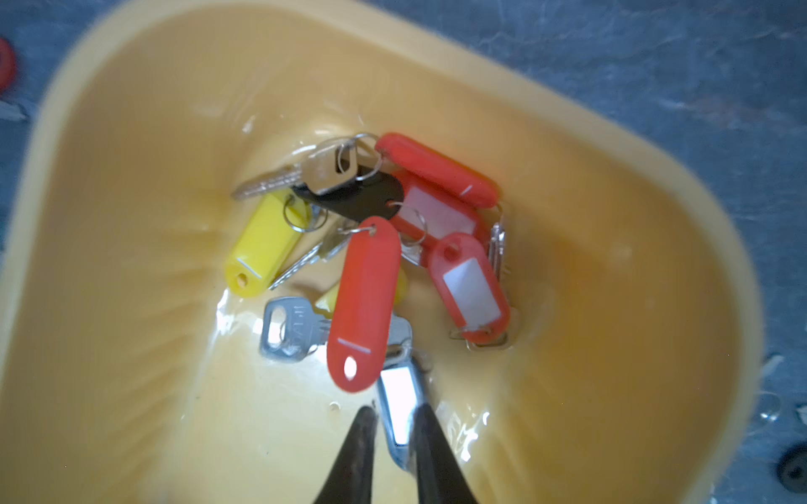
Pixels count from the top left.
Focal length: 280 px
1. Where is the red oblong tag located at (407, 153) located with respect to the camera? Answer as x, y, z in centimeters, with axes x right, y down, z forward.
0.5, -3.2, 10.0
